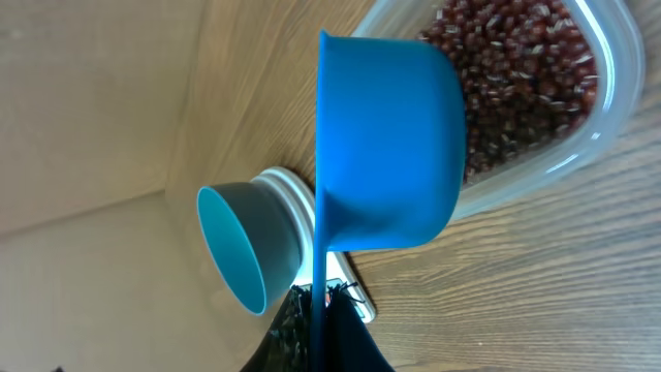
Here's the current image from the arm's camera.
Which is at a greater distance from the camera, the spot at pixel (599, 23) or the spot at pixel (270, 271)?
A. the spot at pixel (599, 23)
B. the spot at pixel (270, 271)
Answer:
B.
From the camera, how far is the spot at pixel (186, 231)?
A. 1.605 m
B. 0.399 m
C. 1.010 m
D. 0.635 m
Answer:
C.
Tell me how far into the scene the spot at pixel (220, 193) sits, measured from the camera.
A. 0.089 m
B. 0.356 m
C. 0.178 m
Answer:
B.
